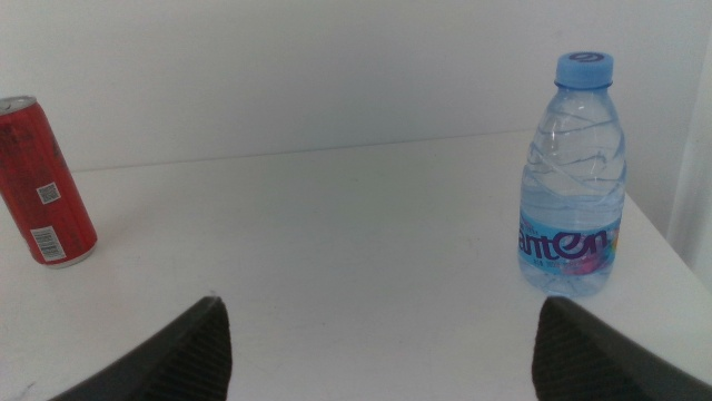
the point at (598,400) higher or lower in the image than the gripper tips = lower
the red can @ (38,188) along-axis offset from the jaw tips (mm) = 299
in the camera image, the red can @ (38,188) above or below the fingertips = above
